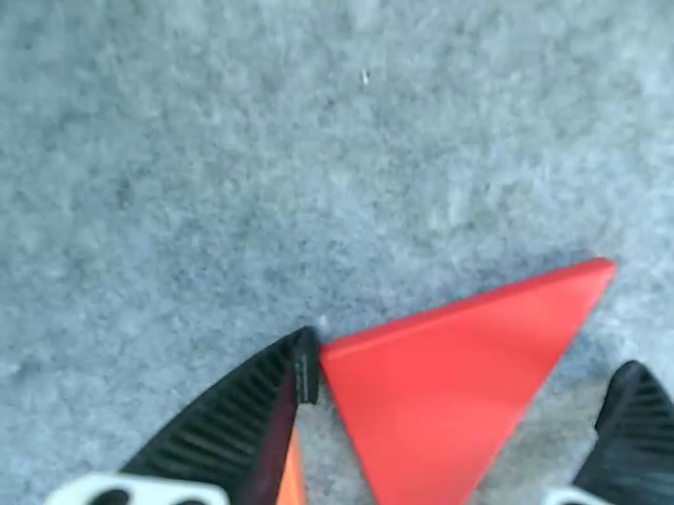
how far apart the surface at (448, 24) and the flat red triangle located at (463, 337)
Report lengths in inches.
Around 2.6 inches.
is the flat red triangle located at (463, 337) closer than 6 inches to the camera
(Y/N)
Y.
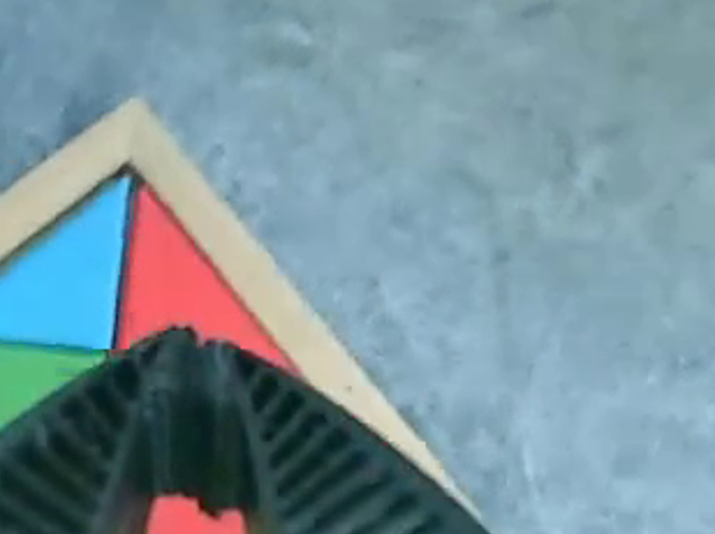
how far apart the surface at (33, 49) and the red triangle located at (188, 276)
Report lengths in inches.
Around 2.3 inches.
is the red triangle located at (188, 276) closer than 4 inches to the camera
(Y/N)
N.
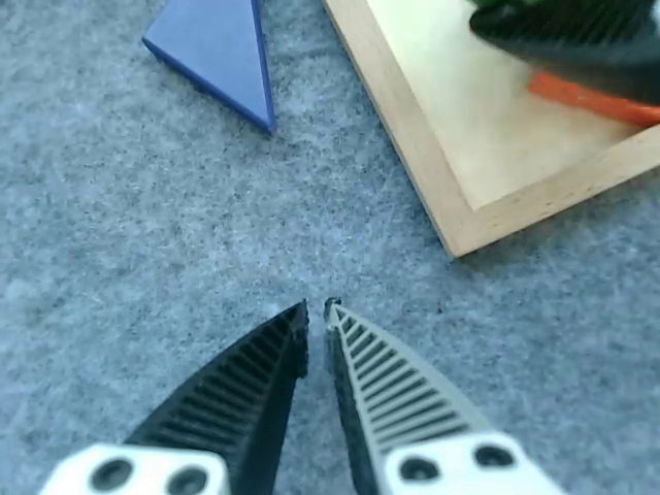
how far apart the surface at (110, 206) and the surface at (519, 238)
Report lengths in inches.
Around 4.7 inches.
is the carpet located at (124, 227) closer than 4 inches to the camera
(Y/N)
N.
